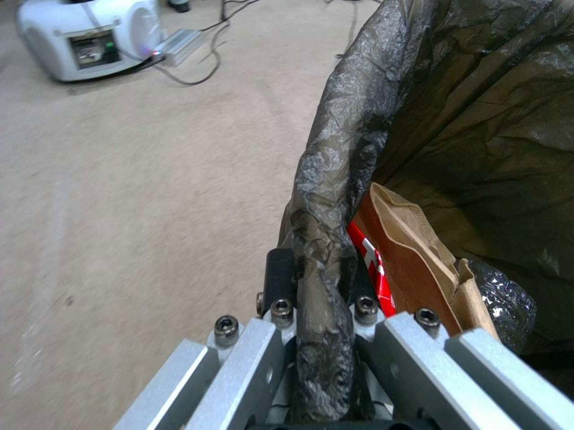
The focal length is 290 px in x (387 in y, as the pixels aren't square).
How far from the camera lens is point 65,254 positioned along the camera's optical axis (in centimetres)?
74.4

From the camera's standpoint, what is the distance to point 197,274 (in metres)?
0.70

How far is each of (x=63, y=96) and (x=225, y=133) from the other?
0.75 metres

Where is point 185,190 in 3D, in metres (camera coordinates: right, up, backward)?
(-0.305, 0.060, -0.869)

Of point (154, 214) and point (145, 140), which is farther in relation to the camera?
point (145, 140)

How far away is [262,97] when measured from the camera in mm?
1165

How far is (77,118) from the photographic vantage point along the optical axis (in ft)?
3.61

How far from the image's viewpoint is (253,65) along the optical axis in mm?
1324

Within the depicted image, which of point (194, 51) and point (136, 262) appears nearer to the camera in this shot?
point (136, 262)

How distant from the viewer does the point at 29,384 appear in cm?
56.7

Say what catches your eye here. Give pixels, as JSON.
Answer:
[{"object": "red-and-white packet", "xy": [371, 263]}, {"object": "brown paper bag", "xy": [419, 257]}, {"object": "shiny wrapper", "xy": [501, 304]}]

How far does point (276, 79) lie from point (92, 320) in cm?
94.7

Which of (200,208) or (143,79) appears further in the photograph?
(143,79)

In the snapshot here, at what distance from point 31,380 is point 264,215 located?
22.07 inches

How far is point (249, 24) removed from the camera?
1.61 metres

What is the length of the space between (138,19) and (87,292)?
994mm

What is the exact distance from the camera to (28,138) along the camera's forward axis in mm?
1036

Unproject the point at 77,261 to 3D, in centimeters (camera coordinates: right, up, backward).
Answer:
(-53.2, -8.5, -73.1)
